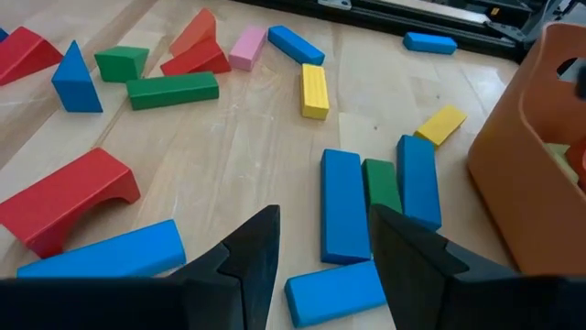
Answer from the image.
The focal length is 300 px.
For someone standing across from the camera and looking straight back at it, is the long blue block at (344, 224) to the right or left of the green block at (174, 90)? Left.
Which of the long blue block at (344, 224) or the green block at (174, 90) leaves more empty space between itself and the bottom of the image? The green block.
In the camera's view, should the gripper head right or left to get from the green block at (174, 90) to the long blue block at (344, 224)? Right.
